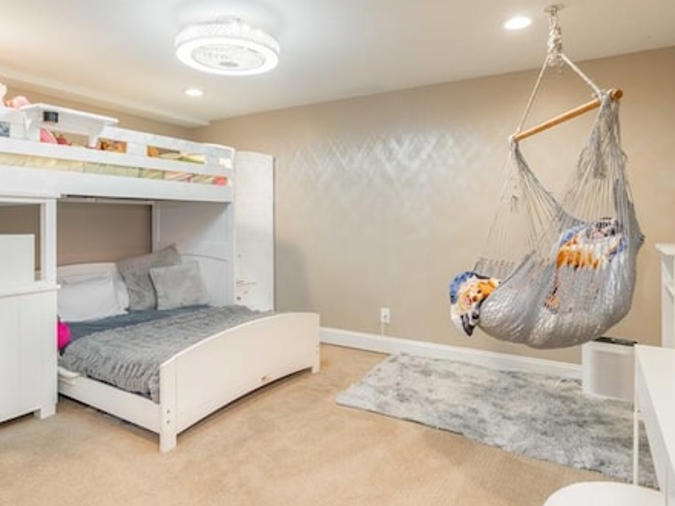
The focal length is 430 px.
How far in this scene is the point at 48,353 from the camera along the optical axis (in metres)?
2.48

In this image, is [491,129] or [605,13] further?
[491,129]

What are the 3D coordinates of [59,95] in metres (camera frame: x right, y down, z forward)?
(-2.40, -1.35, 3.46)

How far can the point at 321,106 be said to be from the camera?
4132 mm

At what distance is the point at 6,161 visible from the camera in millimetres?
2244

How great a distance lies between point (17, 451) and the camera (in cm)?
212

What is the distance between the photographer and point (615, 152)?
2.00m

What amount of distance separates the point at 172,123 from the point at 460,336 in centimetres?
366

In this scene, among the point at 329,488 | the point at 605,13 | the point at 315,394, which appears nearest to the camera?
the point at 329,488

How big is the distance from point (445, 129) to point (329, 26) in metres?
1.53

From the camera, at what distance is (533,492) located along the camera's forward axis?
6.62 ft

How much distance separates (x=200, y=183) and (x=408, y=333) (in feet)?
7.20

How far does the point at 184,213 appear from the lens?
13.3 ft

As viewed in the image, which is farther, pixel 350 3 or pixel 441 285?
pixel 441 285

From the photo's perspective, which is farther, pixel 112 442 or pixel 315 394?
pixel 315 394

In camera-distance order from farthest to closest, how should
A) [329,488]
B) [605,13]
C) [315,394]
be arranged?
[315,394]
[605,13]
[329,488]

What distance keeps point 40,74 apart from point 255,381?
9.32ft

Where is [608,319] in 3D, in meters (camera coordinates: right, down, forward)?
(1.18, 0.28, 2.03)

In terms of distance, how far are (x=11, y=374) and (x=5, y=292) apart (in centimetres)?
46

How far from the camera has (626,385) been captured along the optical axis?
9.74 feet

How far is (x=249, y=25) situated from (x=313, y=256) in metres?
2.38

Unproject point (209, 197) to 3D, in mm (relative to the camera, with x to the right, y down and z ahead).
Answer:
(-1057, -465, 3447)

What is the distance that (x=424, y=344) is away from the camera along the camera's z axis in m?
3.83
